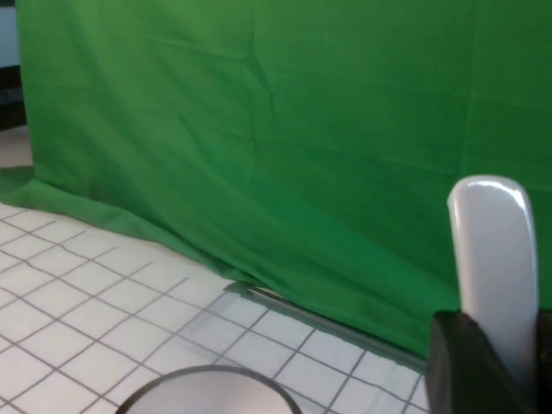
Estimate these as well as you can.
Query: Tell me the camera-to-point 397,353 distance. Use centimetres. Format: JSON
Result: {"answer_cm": 42}
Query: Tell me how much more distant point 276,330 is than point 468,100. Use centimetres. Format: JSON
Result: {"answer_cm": 9}
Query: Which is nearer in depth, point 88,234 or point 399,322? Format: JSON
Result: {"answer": "point 399,322"}
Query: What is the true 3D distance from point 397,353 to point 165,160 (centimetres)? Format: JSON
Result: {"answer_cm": 29}
